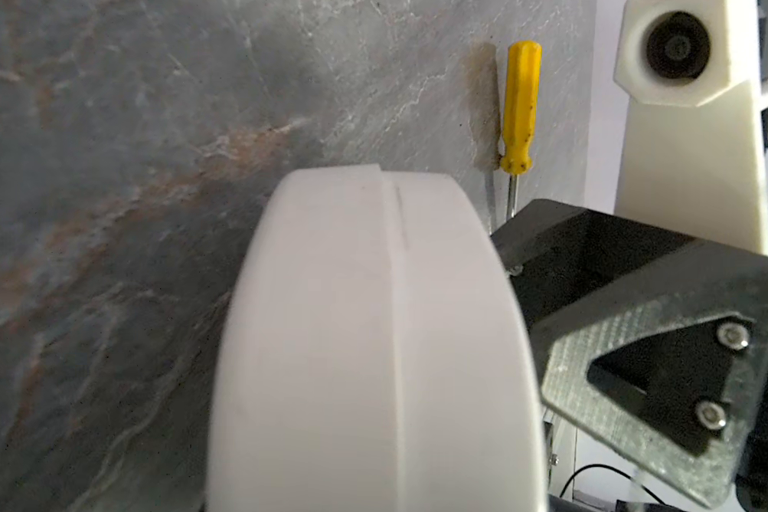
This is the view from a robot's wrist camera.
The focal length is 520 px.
Is the closest approach of the TCP's axis to the yellow-handled screwdriver located at (522, 76) within 2 inches?
[1] Yes
[2] No
-> 2
Moving forward 20 inches along where it's aimed, does the hand stay short of the yellow-handled screwdriver located at (522, 76)?
[1] No
[2] Yes
-> 1
